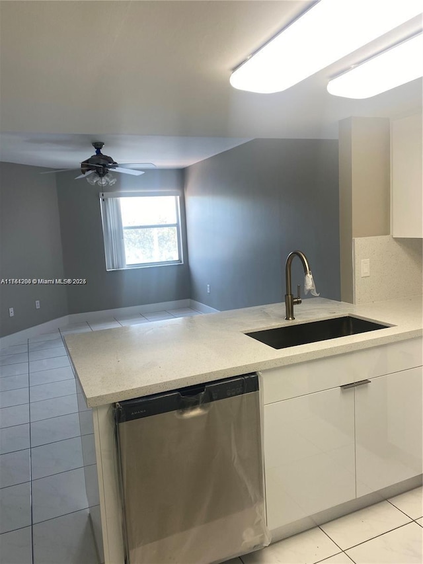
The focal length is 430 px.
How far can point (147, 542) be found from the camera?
62.6 inches

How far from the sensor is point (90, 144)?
4.75 metres

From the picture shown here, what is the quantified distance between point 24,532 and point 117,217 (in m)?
5.48

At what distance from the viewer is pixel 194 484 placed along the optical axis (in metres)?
1.65

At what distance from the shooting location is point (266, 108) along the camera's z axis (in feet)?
7.61

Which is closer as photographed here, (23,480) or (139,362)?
(139,362)

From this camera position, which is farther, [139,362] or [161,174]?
[161,174]

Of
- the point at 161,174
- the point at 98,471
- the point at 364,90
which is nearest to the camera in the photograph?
the point at 98,471

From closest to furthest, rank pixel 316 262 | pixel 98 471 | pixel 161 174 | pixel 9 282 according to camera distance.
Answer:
pixel 98 471 < pixel 316 262 < pixel 9 282 < pixel 161 174

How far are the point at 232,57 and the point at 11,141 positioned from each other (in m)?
3.58

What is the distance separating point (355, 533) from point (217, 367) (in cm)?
113

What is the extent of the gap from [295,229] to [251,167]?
116cm

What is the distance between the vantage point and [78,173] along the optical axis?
264 inches

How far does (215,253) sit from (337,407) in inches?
182

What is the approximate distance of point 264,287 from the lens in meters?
5.13

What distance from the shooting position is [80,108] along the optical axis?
217 centimetres

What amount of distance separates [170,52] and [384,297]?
2.03 m

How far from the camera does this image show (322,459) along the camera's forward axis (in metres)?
1.95

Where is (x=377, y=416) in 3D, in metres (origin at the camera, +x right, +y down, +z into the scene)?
(0.81, 0.66, 2.08)

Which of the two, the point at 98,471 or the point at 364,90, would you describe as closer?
the point at 98,471

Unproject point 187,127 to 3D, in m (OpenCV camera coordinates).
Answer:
(-0.16, -1.00, 2.78)

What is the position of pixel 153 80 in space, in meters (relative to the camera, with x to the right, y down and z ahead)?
(-0.25, -0.86, 1.83)

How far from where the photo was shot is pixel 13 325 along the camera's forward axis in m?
5.79
